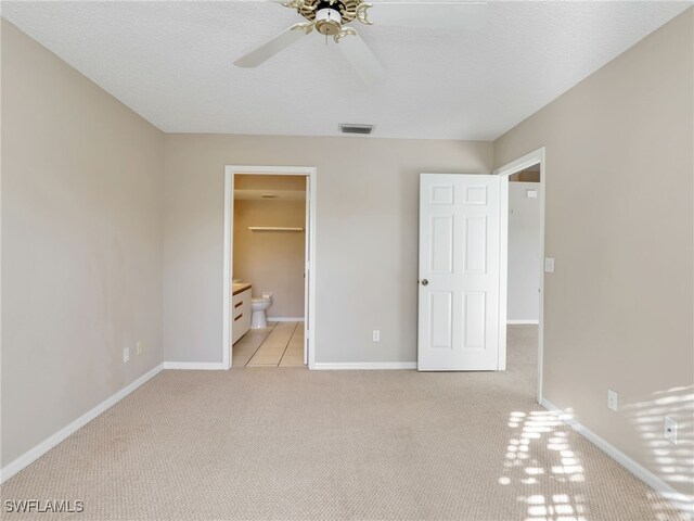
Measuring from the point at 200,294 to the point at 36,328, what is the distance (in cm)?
163

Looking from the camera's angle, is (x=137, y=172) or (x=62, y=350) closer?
(x=62, y=350)

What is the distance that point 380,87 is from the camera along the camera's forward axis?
2592 mm

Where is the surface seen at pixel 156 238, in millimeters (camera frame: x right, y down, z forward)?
(-1927, -225, 3514)

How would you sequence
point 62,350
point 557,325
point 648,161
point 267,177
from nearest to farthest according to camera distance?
1. point 648,161
2. point 62,350
3. point 557,325
4. point 267,177

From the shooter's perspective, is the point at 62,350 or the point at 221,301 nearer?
the point at 62,350

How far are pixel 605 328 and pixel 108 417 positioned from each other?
355cm

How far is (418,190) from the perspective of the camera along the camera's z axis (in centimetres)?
376

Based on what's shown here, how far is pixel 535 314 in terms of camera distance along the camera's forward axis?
19.4 ft

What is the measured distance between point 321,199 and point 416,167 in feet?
3.58

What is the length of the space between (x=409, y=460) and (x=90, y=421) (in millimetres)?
2288

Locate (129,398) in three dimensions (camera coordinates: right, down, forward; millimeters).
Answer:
(-1844, 1173, 2943)

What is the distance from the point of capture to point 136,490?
1.81 meters

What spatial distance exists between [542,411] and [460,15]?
2816 millimetres

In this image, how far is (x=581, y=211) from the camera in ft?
8.03

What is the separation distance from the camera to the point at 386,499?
1.75 m

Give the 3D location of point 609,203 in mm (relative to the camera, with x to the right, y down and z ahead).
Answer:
(1662, -360, 2193)

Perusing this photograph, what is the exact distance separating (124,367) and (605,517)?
11.3 feet

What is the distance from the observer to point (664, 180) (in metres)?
1.84

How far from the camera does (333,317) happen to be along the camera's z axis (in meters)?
3.74

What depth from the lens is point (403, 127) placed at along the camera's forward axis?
3426 millimetres

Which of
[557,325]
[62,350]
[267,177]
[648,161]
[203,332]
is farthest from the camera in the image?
[267,177]
